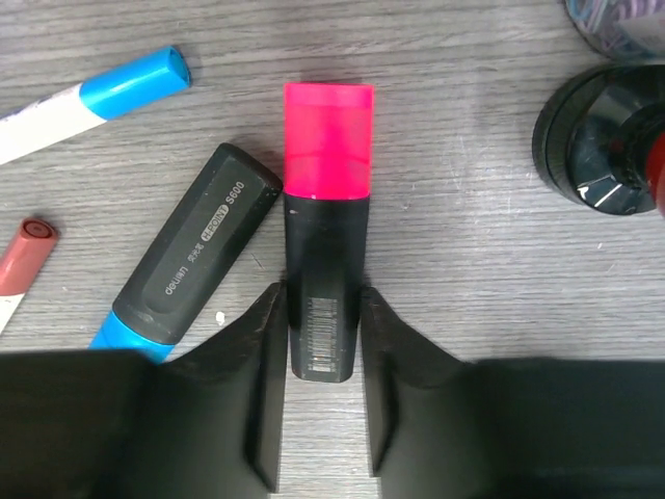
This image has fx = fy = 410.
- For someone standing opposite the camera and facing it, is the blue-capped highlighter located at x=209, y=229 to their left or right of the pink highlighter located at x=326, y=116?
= right
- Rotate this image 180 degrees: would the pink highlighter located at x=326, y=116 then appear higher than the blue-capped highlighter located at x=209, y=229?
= no
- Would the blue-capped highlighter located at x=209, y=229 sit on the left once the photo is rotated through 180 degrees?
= no
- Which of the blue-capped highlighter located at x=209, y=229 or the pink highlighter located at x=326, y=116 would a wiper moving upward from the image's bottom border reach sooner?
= the blue-capped highlighter
